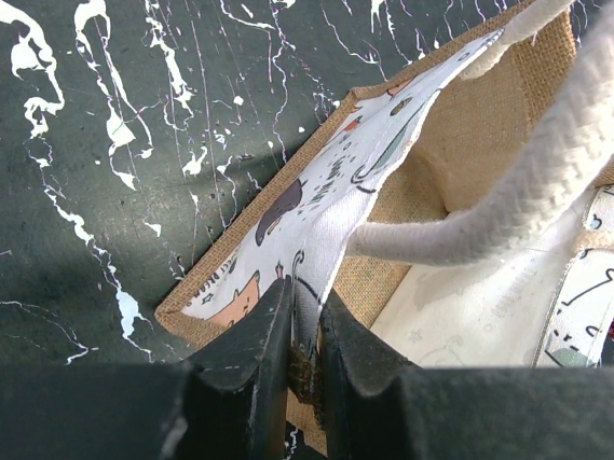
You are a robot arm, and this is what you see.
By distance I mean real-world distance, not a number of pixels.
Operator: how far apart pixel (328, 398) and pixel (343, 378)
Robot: 3 cm
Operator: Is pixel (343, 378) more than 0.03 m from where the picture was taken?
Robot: Yes
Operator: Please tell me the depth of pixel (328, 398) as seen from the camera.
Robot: 10 cm
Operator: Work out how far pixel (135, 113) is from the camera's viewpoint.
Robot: 26 cm
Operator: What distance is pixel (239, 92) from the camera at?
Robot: 29 cm
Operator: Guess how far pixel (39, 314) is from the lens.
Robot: 23 cm
